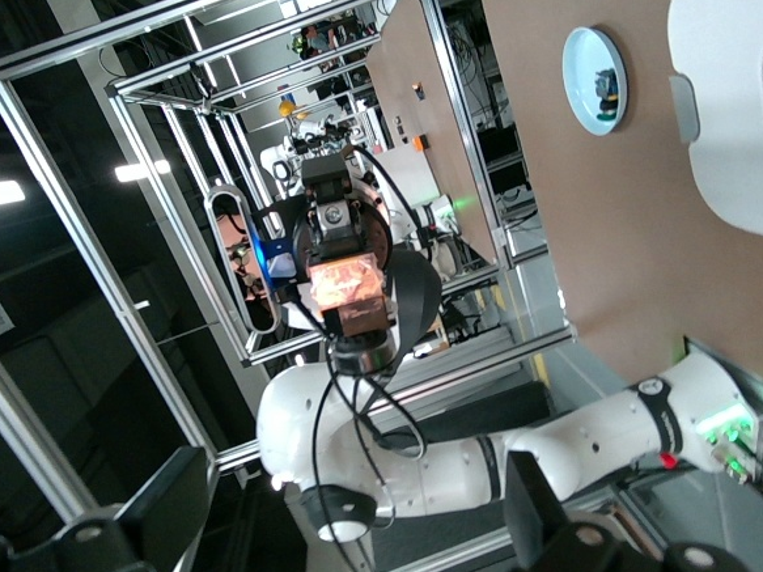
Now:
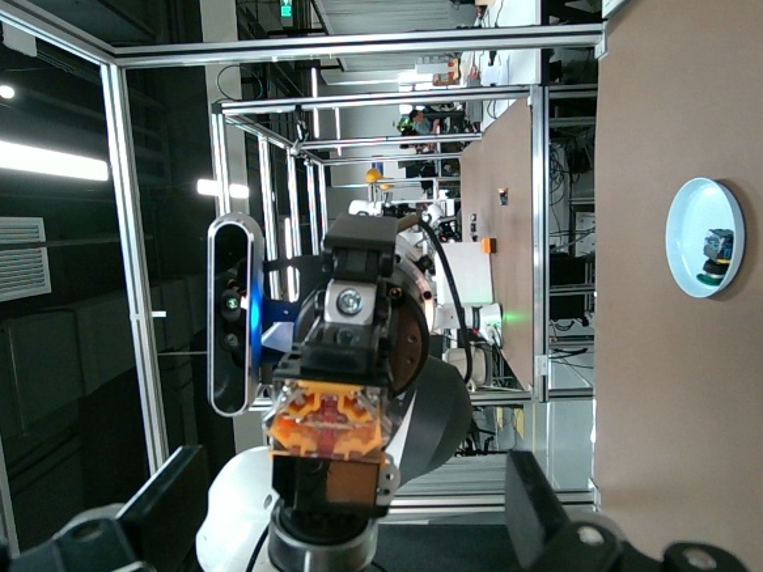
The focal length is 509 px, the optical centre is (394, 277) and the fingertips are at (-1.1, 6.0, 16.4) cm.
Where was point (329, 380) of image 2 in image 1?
[339, 258]
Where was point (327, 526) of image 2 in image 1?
[365, 341]
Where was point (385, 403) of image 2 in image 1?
[375, 264]
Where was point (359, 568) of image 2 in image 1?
[390, 360]
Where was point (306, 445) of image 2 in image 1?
[340, 299]
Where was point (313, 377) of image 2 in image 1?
[330, 260]
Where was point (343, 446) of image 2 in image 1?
[360, 293]
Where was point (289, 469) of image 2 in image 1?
[335, 315]
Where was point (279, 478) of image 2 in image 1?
[330, 324]
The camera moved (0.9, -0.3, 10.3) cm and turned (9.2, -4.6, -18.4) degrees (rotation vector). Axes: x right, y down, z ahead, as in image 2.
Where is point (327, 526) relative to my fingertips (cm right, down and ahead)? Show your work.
Match in image 1: (365, 341)
Lens distortion: small
Without the rotation = (365, 341) rotated by (-9.2, 4.6, 18.4) degrees = (372, 418)
Parallax in y = 418 - 526 = -108 px
Pixels from centre = 418 - 277 = 141 px
Depth = (focal length * move down - pixels from centre * move ahead) / parallax = (509 * (-0.3) - 141 * 10.3) / (-108) = (-152.7 - 1452.3) / (-108) = -1605 / (-108) = 14.9 cm
Right of the camera = (x - centre x) * depth / focal length = (327 - 394) * 14.9 / 509 = -2.0 cm
Down from the camera = (y - centre y) * depth / focal length = (526 - 277) * 14.9 / 509 = 7.3 cm
From the fingertips = (right, down, depth) - fingertips = (-2.0, 7.3, 14.9) - (-1.1, 6.0, 16.4) = (-0.9, 1.3, -1.5) cm
If I closed now, would that point be between the fingertips? maybe
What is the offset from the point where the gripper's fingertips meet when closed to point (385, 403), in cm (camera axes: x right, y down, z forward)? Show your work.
Match in image 1: (375, 264)
Lens distortion: small
Without the rotation = (375, 264) rotated by (-9.2, 4.6, 18.4) degrees = (407, 346)
Parallax in y = 346 - 403 = -57 px
Pixels from centre = 346 - 277 = 69 px
Depth = (focal length * move down - pixels from centre * move ahead) / parallax = (509 * (-0.3) - 69 * 10.3) / (-57) = (-152.7 - 710.7) / (-57) = -863.4 / (-57) = 15.1 cm
Right of the camera = (x - centre x) * depth / focal length = (385 - 394) * 15.1 / 509 = -0.3 cm
Down from the camera = (y - centre y) * depth / focal length = (403 - 277) * 15.1 / 509 = 3.7 cm
From the fingertips = (right, down, depth) - fingertips = (-0.3, 3.7, 15.1) - (-1.1, 6.0, 16.4) = (0.8, -2.3, -1.3) cm
If I closed now, would that point be between the fingertips? no
